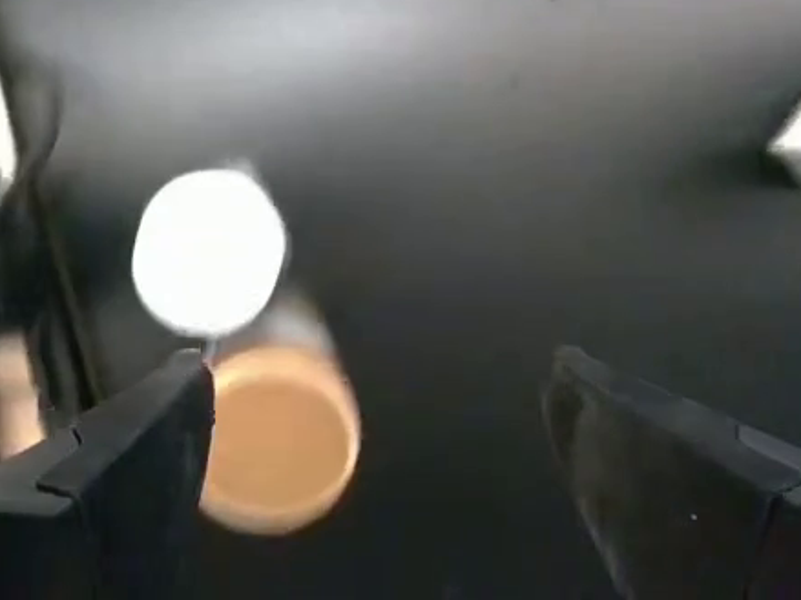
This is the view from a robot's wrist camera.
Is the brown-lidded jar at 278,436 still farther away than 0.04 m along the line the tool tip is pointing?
Yes.
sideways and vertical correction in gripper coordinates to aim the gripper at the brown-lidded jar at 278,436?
Left: 0.025 m, then down: 0.056 m.
